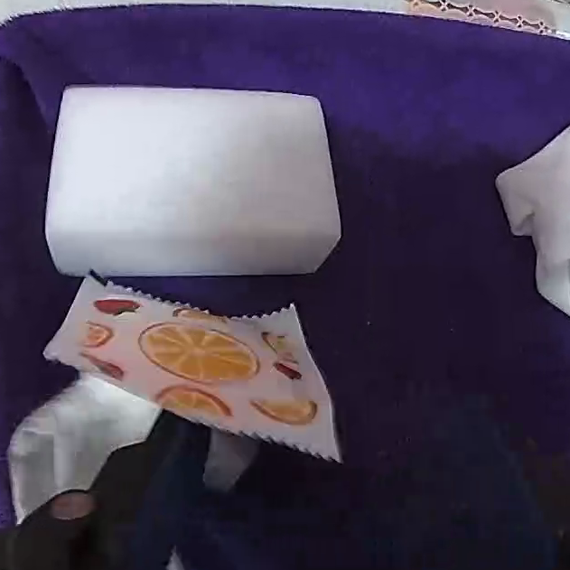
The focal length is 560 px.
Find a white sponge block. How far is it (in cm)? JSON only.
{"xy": [192, 189], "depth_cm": 14.4}
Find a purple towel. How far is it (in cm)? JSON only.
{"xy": [423, 189], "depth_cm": 20.7}
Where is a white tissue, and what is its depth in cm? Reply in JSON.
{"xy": [60, 441], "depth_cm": 10.7}
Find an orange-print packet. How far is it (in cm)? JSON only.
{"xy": [205, 350], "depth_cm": 12.7}
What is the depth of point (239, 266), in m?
0.160
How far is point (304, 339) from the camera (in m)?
0.157
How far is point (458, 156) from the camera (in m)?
0.219
